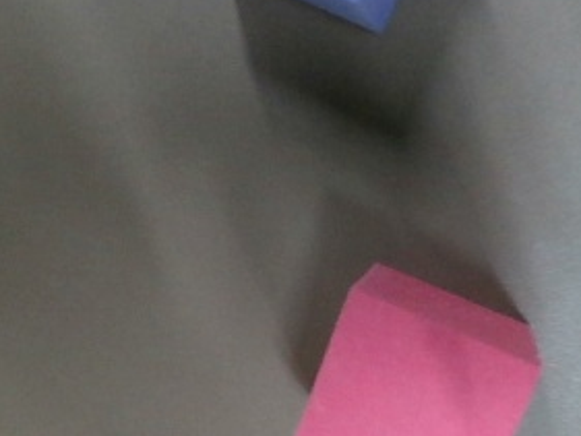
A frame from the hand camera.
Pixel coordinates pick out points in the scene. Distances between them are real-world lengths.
spatial distance point (67, 282) to point (451, 329):
15.9 cm
distance from point (216, 354) to point (493, 290):
10.5 cm
shallower of point (418, 56) and point (451, 329):
point (451, 329)
3D distance between point (98, 356) and point (418, 56):
16.4 cm
sensor-to-point (439, 428) distance:
22.4 cm
point (98, 356) distance to camera:
31.1 cm
